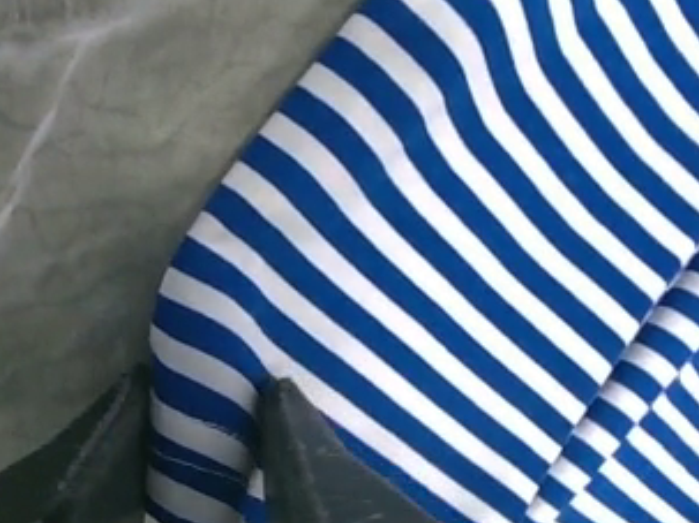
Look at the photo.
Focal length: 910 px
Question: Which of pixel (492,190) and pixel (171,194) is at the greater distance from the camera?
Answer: Pixel (492,190)

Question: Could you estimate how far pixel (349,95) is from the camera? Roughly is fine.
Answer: 14 centimeters

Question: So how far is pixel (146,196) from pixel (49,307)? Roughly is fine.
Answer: 2 centimeters

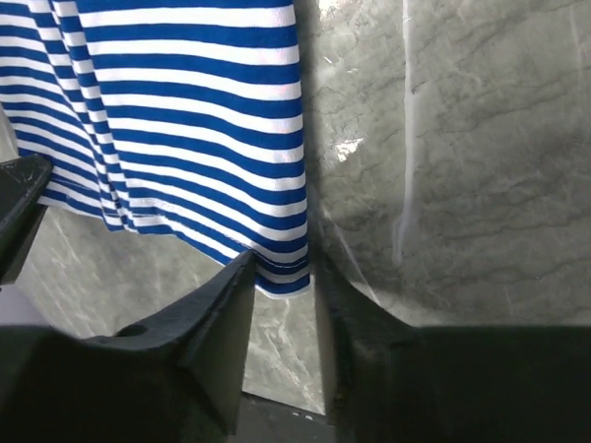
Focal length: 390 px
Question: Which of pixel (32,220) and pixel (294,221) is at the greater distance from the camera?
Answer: Pixel (32,220)

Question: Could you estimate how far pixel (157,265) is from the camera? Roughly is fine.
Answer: 24 centimeters

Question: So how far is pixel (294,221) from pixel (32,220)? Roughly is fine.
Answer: 19 centimeters

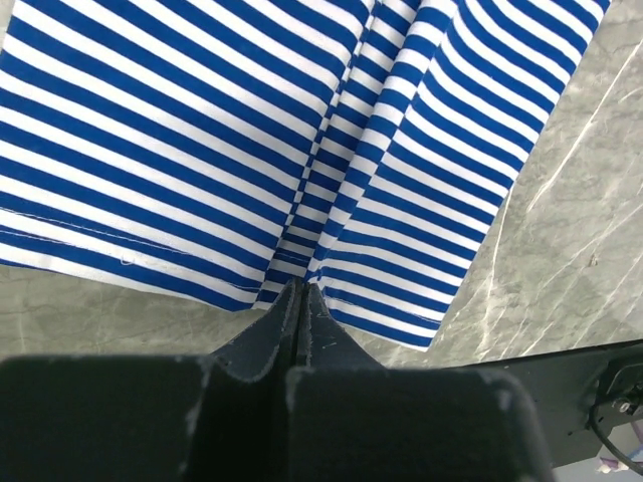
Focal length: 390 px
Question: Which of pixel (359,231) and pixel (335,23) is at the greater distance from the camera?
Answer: Pixel (359,231)

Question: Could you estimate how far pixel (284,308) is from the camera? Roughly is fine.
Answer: 11 centimeters

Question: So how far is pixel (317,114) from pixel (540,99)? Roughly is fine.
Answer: 11 centimeters

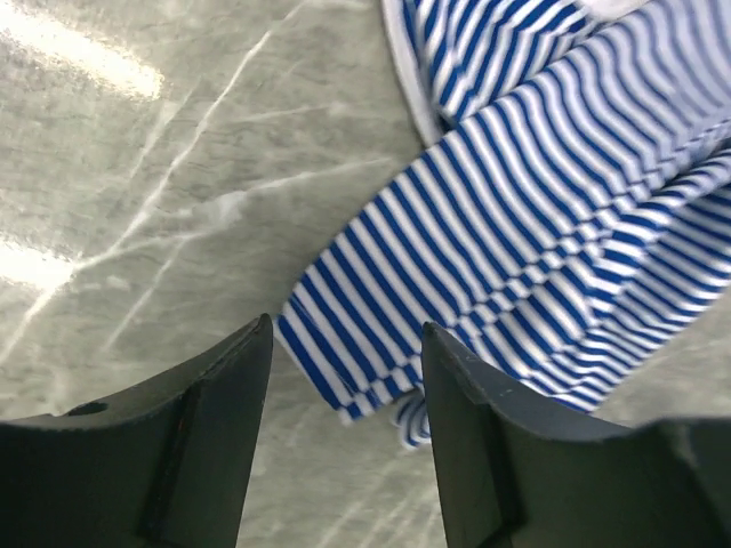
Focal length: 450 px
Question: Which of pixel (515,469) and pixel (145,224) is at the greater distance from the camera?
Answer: Pixel (145,224)

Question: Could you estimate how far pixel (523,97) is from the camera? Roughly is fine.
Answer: 21 centimeters

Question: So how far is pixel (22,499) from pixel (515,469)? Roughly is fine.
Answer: 6 centimeters

